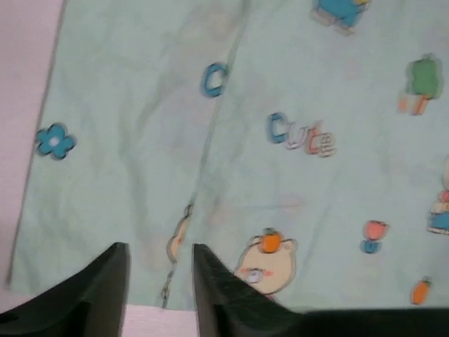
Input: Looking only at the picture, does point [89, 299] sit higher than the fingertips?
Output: No.
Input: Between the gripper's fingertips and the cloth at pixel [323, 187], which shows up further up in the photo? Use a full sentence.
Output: In the photo, the cloth at pixel [323, 187] appears further up.
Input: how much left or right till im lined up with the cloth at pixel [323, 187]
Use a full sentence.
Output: The off-center distance of the cloth at pixel [323, 187] from the gripper centerline is 15.5 cm right.
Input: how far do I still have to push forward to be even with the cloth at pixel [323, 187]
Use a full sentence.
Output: The gripper's remaining advance to be level with the cloth at pixel [323, 187] is 16.0 cm.
